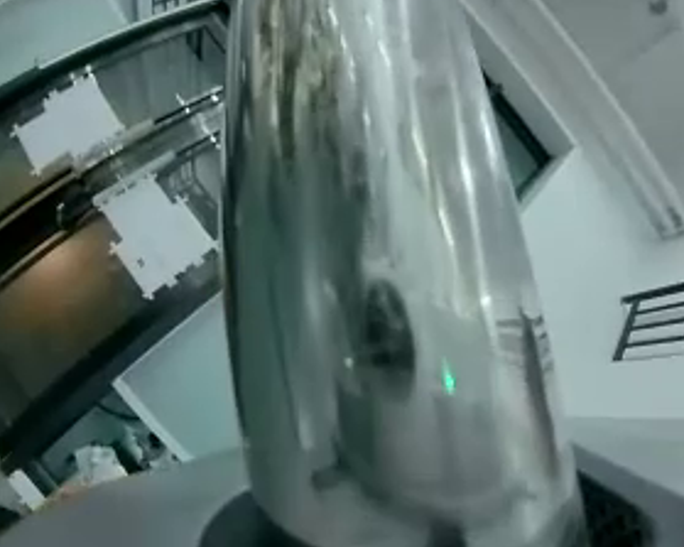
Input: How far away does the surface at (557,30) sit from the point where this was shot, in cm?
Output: Looks like 263.3cm.
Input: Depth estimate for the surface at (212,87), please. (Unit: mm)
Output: About 2341mm from the camera.
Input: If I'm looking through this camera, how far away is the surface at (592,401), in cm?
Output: It's about 218.9cm away.
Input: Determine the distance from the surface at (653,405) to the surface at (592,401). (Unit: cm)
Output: I get 49.8cm.
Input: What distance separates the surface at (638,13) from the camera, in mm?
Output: The camera is 2330mm from the surface at (638,13).
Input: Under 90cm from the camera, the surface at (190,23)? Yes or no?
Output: no
